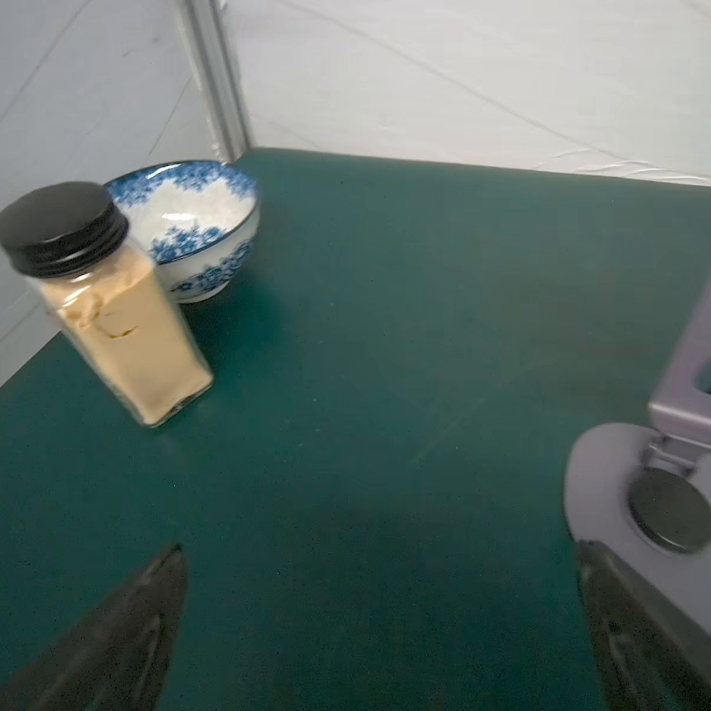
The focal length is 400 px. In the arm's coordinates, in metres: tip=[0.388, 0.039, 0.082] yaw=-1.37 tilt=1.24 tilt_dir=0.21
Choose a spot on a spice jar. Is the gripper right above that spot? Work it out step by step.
Spice jar: at (114, 308)
Going straight down, the gripper lands at: (385, 643)
Error right in the image ≈ -0.111 m
Error up in the image ≈ 0.099 m
Image right, in the arm's axes = (cos(yaw), sin(yaw)) = (cos(-1.37), sin(-1.37)) = (0.199, -0.980)
Image up, in the arm's axes = (-sin(yaw), cos(yaw)) = (0.980, 0.199)
Move = error right × image right + error up × image up = -0.111 × (0.199, -0.980) + 0.099 × (0.980, 0.199) = (0.075, 0.128) m
Target = tip + move = (0.388, 0.039) + (0.075, 0.128) = (0.463, 0.167) m
Distance to move = √(0.075² + 0.128²) = 0.148 m
Lined up (within 0.02 m)? 0.148 ≥ 0.02, so no
